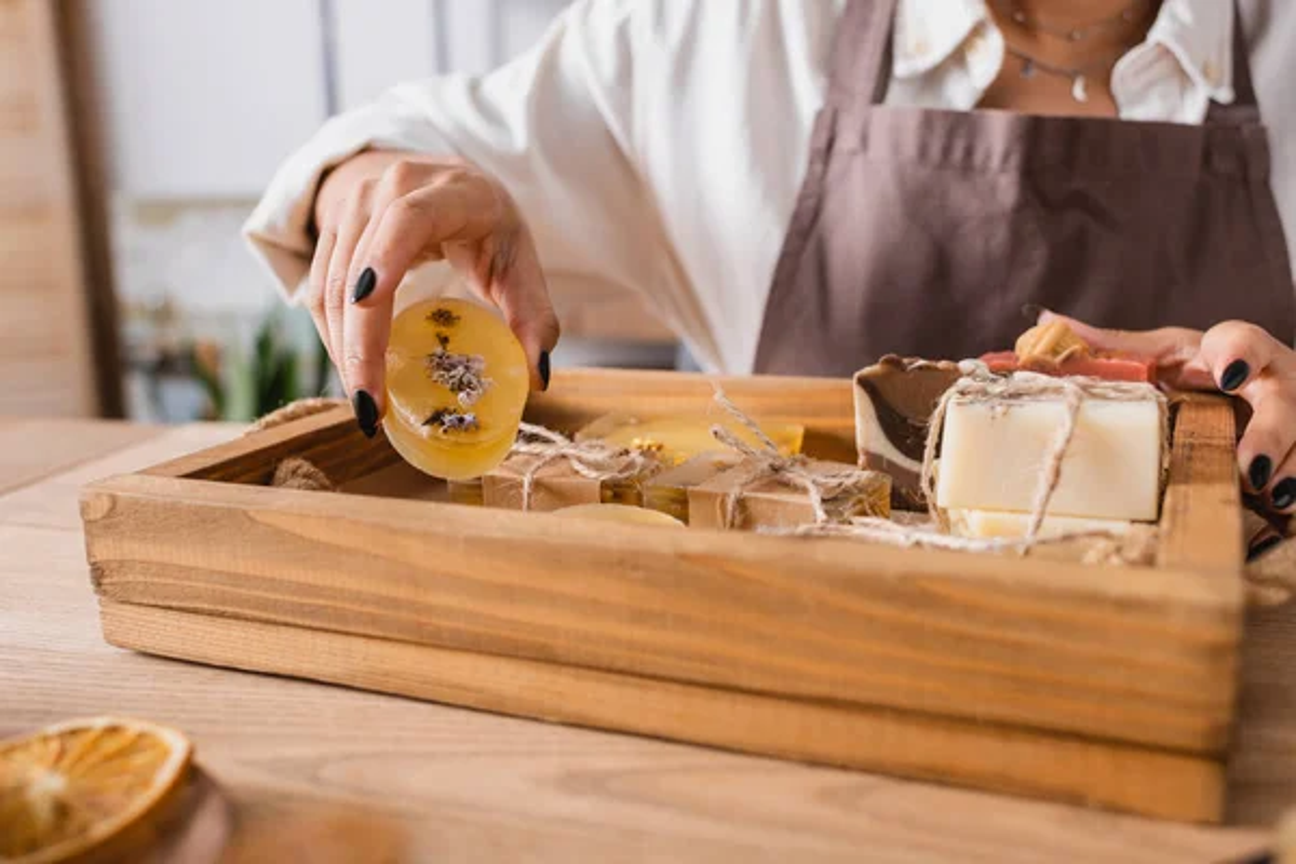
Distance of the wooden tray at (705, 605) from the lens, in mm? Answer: about 582 mm
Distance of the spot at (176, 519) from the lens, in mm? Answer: about 653 mm
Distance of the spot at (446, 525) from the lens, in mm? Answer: about 607 mm
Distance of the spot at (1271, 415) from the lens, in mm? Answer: about 694 mm
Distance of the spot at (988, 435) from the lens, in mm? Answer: about 641 mm
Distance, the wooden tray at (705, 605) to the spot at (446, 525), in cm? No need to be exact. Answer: about 9 cm
